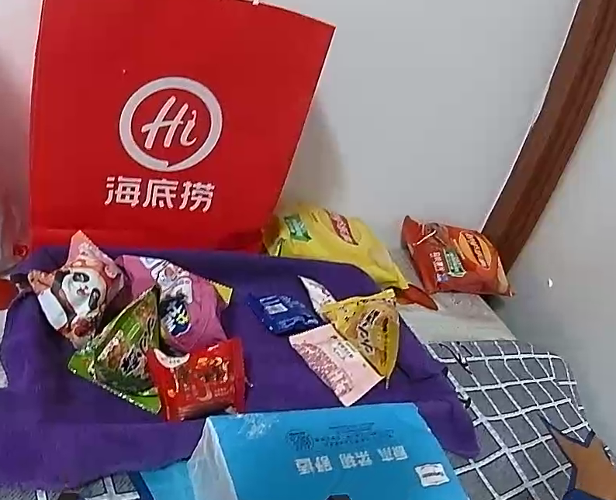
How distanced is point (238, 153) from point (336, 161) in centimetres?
21.4

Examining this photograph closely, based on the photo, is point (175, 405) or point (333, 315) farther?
point (333, 315)

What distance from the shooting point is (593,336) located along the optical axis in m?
0.628

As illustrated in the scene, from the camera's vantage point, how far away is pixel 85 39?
0.305 m

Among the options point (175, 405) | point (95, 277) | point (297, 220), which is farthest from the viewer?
point (297, 220)

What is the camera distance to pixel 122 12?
0.306 m

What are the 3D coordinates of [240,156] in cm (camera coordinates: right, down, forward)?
(-5.6, -8.3, 41.3)

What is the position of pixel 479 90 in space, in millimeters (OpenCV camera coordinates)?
(249, -238, 627)

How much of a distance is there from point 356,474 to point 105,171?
0.988ft

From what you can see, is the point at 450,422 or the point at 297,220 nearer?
the point at 450,422

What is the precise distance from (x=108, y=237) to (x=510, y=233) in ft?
2.074

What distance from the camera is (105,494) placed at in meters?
0.229

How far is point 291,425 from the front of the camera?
0.841 ft

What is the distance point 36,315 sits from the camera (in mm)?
295

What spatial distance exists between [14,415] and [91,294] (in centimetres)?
11.4

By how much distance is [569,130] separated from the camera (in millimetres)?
667

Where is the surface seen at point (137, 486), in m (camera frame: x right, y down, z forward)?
(-0.099, 0.138, 0.243)

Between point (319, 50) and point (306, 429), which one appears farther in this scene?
point (319, 50)

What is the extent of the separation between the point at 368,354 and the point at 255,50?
267mm

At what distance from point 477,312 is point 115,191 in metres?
0.496

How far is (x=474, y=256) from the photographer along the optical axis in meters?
0.688

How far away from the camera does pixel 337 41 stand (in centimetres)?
51.0

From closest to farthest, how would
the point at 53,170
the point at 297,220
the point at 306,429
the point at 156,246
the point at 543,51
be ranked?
the point at 306,429 < the point at 53,170 < the point at 156,246 < the point at 297,220 < the point at 543,51
